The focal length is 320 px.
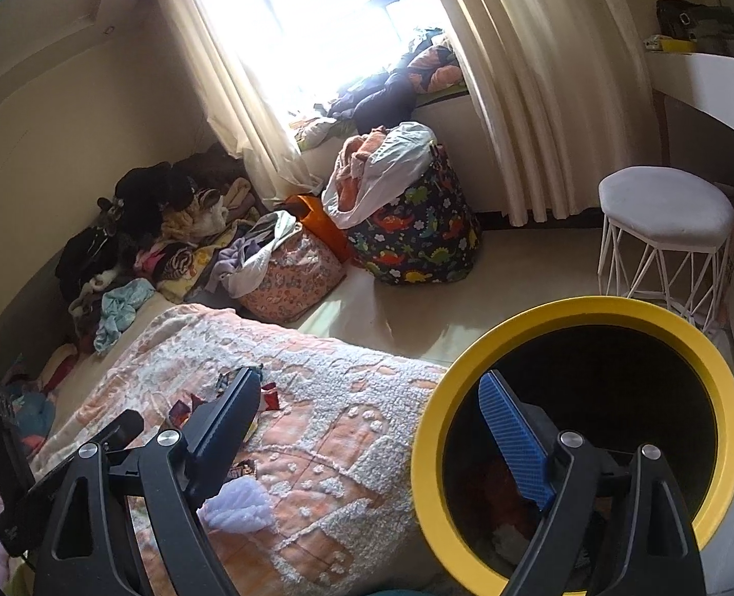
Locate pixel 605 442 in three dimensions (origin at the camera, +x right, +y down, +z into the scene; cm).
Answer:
(26.8, 16.6, 25.0)

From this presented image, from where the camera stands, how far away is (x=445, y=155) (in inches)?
42.42

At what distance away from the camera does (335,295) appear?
1503 millimetres

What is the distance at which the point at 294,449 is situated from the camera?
11.03 inches

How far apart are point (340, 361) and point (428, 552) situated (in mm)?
234

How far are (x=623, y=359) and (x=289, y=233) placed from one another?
140.2 cm

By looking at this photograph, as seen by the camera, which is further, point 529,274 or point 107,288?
point 107,288

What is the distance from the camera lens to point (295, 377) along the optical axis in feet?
1.202

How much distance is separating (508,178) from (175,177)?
1624mm

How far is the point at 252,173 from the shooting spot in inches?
65.58

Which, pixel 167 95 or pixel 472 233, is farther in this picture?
pixel 167 95

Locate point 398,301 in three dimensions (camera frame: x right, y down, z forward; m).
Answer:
(0.126, 0.015, 1.255)

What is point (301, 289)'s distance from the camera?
143.8 centimetres

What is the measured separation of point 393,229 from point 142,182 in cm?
145.5

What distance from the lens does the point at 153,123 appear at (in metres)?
1.847

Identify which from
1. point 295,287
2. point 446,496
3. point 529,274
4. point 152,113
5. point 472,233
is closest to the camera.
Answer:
point 446,496

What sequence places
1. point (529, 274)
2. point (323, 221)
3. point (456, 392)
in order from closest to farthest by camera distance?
1. point (456, 392)
2. point (529, 274)
3. point (323, 221)

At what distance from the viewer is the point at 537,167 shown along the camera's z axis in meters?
0.920

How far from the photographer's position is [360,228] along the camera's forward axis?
1.146m

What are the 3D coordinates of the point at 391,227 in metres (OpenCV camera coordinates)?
(0.084, -0.245, 1.075)

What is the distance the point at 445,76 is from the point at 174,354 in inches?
50.33

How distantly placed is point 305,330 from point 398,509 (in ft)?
3.933

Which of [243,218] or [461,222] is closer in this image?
[461,222]
